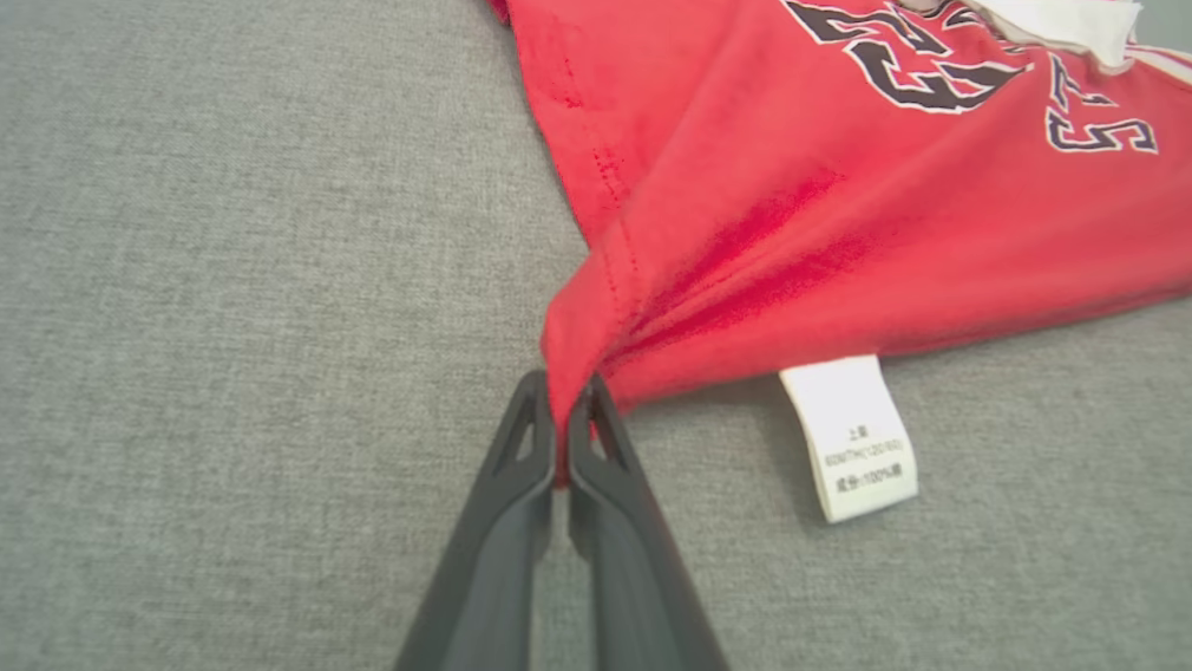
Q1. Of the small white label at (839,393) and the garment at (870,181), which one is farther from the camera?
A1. the garment

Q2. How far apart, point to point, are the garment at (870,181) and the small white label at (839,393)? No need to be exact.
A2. around 4 in

